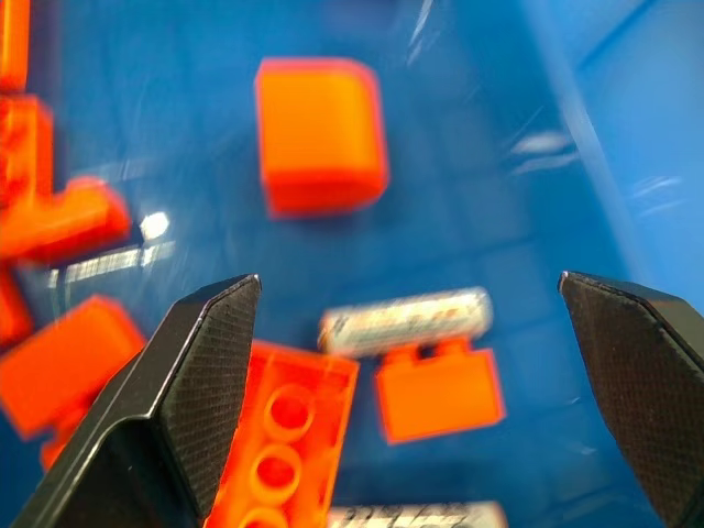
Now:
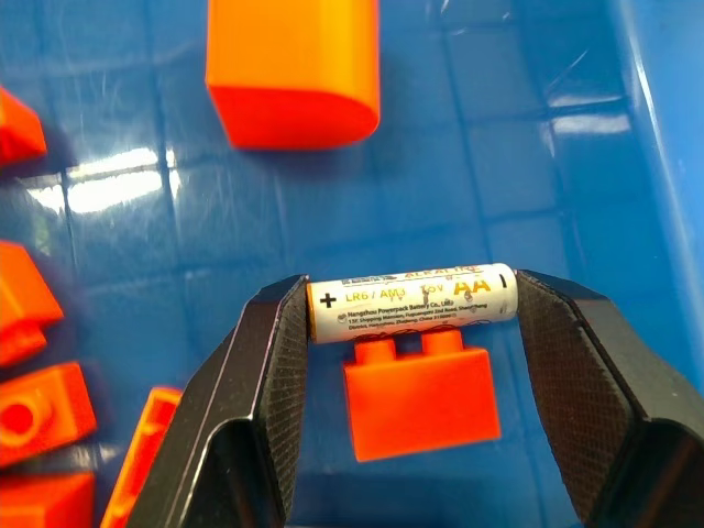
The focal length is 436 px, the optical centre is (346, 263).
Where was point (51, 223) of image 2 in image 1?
[136, 285]
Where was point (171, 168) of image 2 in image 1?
[225, 234]
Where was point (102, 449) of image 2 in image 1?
hidden
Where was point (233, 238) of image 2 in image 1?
[280, 287]
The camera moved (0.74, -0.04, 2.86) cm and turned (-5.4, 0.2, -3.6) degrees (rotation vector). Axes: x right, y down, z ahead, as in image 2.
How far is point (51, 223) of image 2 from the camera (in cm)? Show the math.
Match in image 1: (136, 285)
Lens distortion: small
Corrected for the turn = (136, 285) rotated by (5.4, -0.2, 3.6) degrees = (134, 231)
Shift in x = 134 − 51 = 83 px
Pixels from centre = 134 − 346 = -212 px
Depth = (focal length × move right − pixels from centre × move ahead) / shift = (436 × 0.74 − (-212) × 2.86) / 83 = (322.64 − (-606.32)) / 83 = 928.96 / 83 = 11.2 cm
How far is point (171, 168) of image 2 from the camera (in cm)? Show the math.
Match in image 1: (225, 234)
Lens distortion: small
Corrected for the turn = (225, 234) rotated by (5.4, -0.2, 3.6) degrees = (225, 185)
Shift in x = 225 − 171 = 54 px
Pixels from centre = 225 − 346 = -121 px
Depth = (focal length × move right − pixels from centre × move ahead) / shift = (436 × 0.74 − (-121) × 2.86) / 54 = (322.64 − (-346.06)) / 54 = 668.7 / 54 = 12.4 cm
